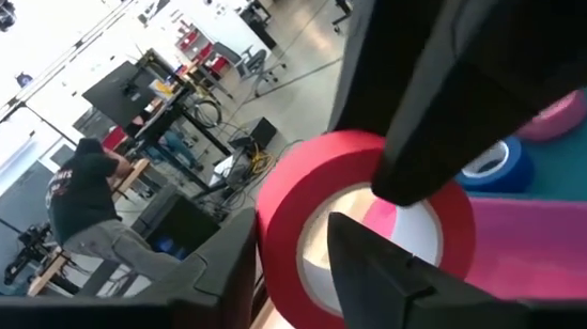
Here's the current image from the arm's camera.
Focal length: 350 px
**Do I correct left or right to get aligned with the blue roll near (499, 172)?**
Pretty sure it's right.

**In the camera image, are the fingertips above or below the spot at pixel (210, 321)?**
In the camera image, the fingertips are above the spot at pixel (210, 321).

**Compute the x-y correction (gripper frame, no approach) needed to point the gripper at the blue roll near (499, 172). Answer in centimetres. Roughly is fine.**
Move the gripper 19 centimetres to the right and 5 centimetres down.

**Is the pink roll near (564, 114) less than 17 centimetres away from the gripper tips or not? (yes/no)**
No

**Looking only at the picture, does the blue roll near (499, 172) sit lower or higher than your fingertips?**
In the picture, the blue roll near (499, 172) appears higher than the fingertips.

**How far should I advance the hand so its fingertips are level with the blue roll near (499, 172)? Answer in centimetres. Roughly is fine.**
Something like 17 centimetres.

